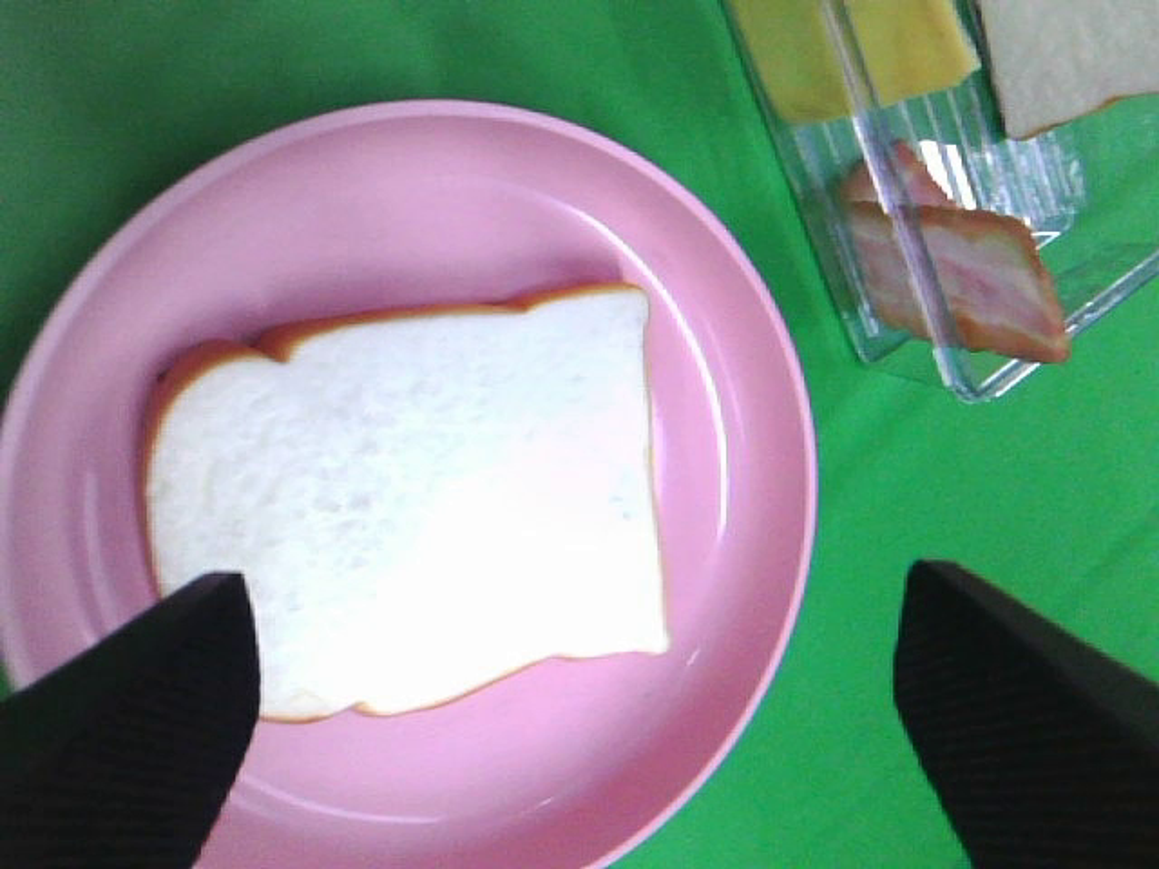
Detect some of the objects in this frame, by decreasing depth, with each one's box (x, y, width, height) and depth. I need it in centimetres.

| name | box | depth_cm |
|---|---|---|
| clear plastic container | [762, 0, 397, 402] | 35.0 |
| white bread slice | [978, 0, 181, 139] | 30.0 |
| pink plate | [0, 101, 817, 768] | 26.2 |
| bacon slice | [842, 143, 228, 219] | 23.5 |
| yellow cheese slice | [730, 0, 250, 123] | 22.1 |
| white bread slice | [143, 284, 525, 437] | 22.1 |

